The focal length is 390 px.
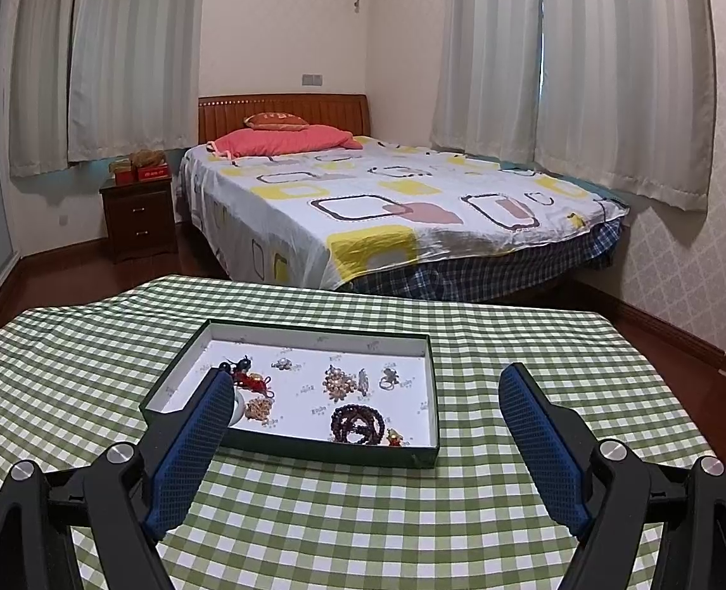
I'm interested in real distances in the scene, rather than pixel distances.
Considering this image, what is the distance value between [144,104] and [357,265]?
7.122 ft

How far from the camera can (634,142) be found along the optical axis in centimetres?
128.1

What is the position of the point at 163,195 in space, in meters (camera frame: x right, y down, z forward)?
(-1.208, -0.582, 2.072)

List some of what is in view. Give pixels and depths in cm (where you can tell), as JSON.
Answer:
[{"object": "shallow dark-green tray", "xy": [298, 445], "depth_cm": 36.4}, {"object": "wooden nightstand", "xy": [136, 215], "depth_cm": 202.9}, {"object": "dark brown bead bracelet", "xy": [358, 423]}, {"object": "bed", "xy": [393, 219], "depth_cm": 91.9}]

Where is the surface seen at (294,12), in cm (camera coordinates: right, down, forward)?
(-52.7, -212.1, 235.2)

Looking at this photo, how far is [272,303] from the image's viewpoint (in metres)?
0.718

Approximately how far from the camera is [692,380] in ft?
3.797

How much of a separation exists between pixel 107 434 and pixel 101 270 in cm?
208.5

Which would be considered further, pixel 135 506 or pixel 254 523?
pixel 254 523

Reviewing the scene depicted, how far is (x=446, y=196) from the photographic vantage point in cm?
121.3

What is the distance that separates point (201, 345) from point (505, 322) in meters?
0.508

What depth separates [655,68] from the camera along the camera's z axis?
1.058m

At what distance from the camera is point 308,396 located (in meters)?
0.468

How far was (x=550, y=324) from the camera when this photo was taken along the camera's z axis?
0.654 meters

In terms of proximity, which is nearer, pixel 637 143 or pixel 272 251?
pixel 272 251

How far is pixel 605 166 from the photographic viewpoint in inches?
55.24

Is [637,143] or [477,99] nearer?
[637,143]

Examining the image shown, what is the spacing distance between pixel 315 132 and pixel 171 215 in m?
1.059
